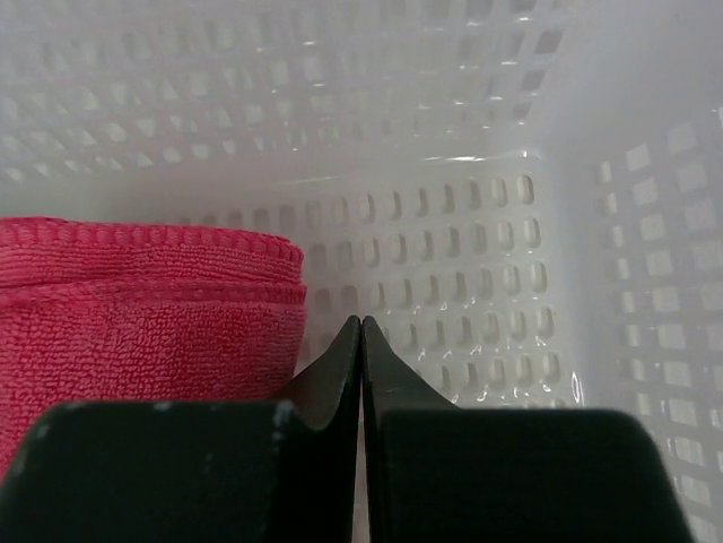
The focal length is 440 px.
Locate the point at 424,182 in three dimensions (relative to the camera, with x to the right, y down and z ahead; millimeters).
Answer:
(27, -36, 177)

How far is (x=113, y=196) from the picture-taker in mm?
167

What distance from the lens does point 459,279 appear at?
173 millimetres

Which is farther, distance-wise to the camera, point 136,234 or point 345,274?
point 345,274

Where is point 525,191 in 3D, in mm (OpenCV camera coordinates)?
(67, -33, 175)

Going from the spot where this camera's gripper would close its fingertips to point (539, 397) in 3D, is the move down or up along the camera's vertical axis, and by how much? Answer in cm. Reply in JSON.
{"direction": "down", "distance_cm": 3.0}

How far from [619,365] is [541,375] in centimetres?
2.7

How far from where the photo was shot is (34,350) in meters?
0.091

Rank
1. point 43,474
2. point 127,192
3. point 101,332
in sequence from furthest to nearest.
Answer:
point 127,192
point 101,332
point 43,474

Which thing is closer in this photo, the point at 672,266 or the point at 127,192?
the point at 672,266

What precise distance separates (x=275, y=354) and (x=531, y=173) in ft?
0.410

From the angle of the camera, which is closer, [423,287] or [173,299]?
[173,299]

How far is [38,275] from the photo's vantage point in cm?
9.4

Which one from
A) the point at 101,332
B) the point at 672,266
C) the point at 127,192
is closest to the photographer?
the point at 101,332

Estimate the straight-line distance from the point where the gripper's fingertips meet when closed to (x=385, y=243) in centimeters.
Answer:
4.0

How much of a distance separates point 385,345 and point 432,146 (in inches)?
3.50

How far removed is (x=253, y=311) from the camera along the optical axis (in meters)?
0.106

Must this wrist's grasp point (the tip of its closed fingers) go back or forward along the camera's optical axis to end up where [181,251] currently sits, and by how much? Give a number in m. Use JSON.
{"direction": "back", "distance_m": 0.047}

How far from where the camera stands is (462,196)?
0.578ft

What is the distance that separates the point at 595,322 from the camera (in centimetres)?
16.4

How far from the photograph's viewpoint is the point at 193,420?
3.5cm

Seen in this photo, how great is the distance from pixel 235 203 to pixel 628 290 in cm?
14.6

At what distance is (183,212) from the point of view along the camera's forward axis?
0.169 metres

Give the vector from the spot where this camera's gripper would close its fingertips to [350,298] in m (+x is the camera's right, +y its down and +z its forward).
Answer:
(-0.001, -0.007, 0.021)

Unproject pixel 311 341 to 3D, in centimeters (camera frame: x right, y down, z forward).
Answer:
(-1.7, 2.5, 16.7)
